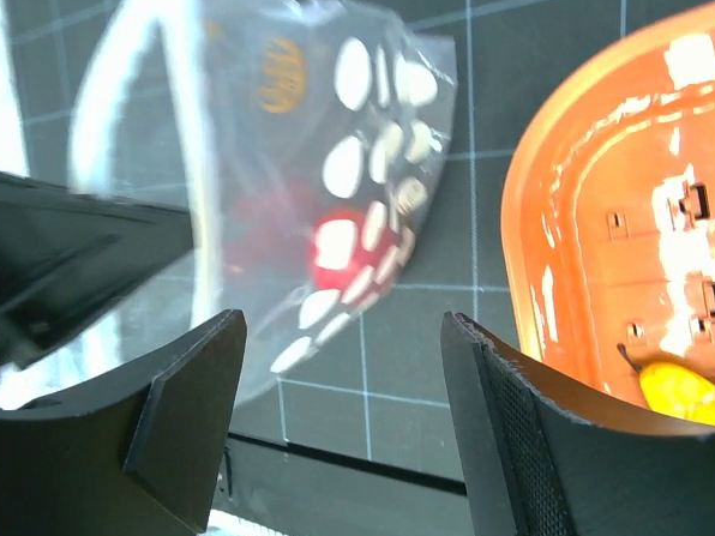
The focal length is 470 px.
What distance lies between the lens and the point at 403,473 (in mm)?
454

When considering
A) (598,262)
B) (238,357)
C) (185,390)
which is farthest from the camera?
(598,262)

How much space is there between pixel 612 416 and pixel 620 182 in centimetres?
29.2

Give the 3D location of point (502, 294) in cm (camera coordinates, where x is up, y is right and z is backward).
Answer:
(-2.1, 11.7, -38.4)

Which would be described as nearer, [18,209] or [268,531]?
[18,209]

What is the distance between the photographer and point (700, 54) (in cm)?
19.0

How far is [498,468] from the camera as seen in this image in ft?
0.312

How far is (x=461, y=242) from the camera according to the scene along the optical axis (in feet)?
1.286

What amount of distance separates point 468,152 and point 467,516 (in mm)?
322

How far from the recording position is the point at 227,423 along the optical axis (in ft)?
0.429

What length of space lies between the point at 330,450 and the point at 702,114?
42.4cm

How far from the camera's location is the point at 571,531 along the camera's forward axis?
0.070 m

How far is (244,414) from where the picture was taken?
541 mm

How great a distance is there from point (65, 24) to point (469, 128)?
21.22 inches

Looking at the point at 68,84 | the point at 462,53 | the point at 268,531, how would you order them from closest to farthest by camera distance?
the point at 462,53 < the point at 268,531 < the point at 68,84

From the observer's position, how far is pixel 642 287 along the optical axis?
0.318 metres

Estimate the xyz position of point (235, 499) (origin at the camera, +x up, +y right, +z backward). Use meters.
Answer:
(-0.281, -0.148, -0.565)

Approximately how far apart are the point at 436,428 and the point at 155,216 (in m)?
0.330

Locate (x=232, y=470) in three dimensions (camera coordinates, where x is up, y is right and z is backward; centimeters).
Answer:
(-24.4, -15.1, -56.1)

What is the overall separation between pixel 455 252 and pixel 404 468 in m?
0.217

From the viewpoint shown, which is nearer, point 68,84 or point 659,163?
point 659,163

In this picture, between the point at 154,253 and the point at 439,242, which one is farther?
the point at 439,242

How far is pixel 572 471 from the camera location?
0.211ft
